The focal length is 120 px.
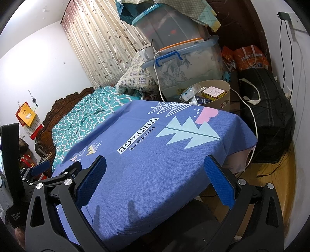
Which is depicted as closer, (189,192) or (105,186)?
(189,192)

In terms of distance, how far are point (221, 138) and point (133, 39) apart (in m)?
1.533

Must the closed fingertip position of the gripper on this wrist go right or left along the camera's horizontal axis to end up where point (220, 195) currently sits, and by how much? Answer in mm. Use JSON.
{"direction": "right", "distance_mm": 50}

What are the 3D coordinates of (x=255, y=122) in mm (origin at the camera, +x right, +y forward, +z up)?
(498, 432, 10)

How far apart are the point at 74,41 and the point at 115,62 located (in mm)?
1407

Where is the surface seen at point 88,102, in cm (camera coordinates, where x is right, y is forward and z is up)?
(-124.7, 197.6, 43.0)

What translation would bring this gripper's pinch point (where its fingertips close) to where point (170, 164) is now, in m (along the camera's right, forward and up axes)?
(0.030, 0.096, -0.043)

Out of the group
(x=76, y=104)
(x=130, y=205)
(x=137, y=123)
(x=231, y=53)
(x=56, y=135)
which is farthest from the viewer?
(x=76, y=104)

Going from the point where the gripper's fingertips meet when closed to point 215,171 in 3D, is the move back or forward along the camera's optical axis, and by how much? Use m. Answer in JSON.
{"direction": "back", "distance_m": 0.042}

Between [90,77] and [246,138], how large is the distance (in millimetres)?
2808

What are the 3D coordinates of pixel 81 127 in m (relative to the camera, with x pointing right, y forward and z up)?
(-0.803, 1.116, -0.036)

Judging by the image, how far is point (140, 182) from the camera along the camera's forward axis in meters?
0.223

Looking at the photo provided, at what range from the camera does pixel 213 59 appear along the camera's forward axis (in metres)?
0.478

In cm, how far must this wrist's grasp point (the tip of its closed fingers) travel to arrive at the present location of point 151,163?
13.5

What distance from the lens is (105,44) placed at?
1.442 meters

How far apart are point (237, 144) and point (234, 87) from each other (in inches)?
26.81

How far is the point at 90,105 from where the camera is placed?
1.813 m

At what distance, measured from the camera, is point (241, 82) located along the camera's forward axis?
2.221 ft

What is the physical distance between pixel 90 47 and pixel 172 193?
242.4cm

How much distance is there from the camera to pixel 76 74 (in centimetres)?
202.9

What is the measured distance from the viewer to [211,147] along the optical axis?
0.207 metres

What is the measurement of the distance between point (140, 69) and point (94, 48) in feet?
5.164

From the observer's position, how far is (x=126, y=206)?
0.186m

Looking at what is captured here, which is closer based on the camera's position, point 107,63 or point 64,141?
point 64,141

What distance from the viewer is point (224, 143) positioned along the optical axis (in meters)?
0.213

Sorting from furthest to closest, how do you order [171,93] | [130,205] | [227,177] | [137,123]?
[171,93]
[137,123]
[130,205]
[227,177]

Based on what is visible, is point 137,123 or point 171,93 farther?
point 171,93
